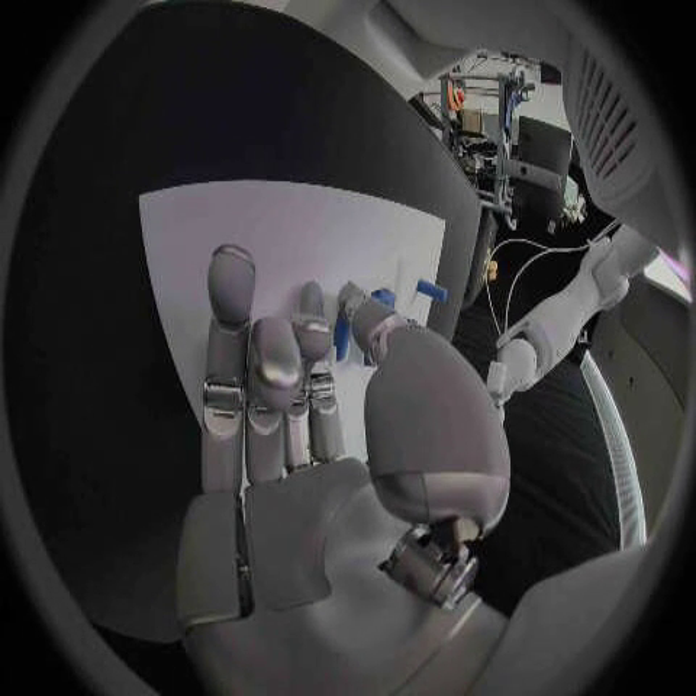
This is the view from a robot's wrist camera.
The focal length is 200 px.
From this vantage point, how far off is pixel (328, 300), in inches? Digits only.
6.2
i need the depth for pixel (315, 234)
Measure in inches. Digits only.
5.0
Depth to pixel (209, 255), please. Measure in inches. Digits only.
3.4
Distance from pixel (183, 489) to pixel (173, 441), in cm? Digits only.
4.4
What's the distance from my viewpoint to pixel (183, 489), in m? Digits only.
0.111
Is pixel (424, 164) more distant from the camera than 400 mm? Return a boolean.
False
